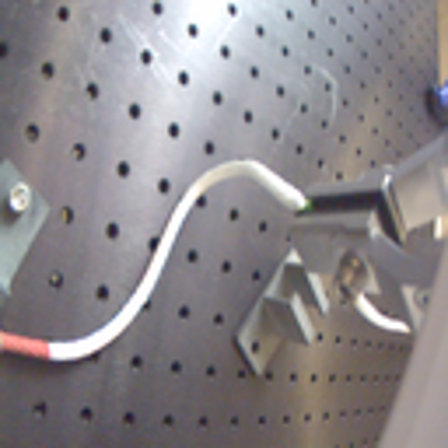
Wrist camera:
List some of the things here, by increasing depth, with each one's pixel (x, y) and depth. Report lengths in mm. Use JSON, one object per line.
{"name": "gray plastic bracket", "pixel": [19, 232], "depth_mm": 151}
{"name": "gray plastic bracket", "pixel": [281, 313], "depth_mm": 231}

